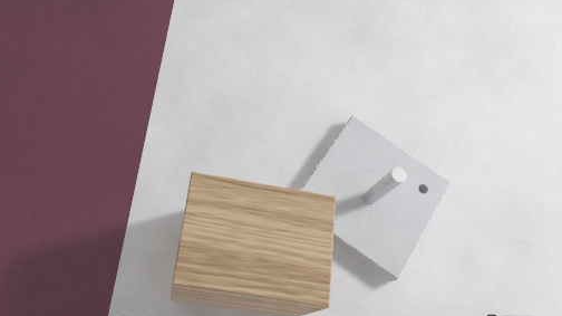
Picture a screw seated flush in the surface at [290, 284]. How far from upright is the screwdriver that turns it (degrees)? 0°.
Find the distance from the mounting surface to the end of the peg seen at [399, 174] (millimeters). 33 millimetres.
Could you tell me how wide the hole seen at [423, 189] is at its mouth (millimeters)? 5 millimetres.
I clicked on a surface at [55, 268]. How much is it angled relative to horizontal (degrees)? 0°.
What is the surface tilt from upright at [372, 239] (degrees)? 90°.
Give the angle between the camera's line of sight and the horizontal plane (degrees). 63°.
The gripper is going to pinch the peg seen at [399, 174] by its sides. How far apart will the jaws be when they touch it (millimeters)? 7 millimetres.
